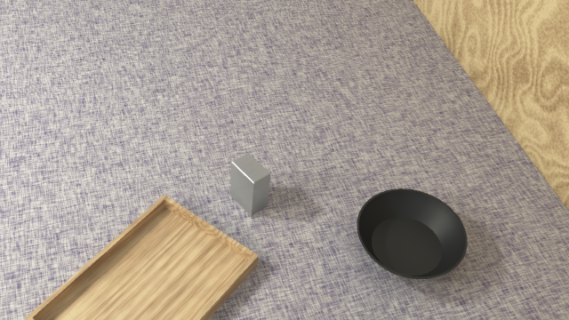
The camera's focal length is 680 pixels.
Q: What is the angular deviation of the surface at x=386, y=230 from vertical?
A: 90°
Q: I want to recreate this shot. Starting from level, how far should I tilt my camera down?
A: 47°
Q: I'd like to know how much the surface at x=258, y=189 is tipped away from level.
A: 90°
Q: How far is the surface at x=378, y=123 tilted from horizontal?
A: 0°
